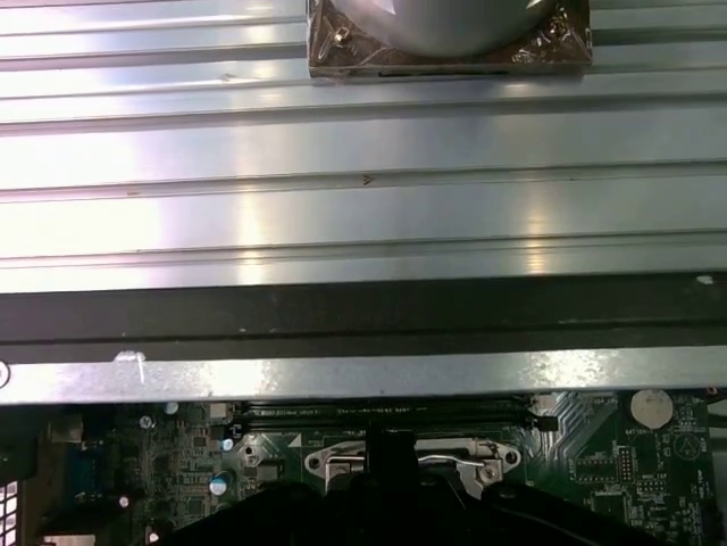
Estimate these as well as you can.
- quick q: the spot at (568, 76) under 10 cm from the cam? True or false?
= false
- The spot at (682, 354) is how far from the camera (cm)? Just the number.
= 7.2
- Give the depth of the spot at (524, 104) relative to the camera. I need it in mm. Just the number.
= 259
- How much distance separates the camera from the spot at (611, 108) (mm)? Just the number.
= 259
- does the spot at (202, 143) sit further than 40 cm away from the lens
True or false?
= false
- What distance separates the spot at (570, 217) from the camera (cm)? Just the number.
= 25.5
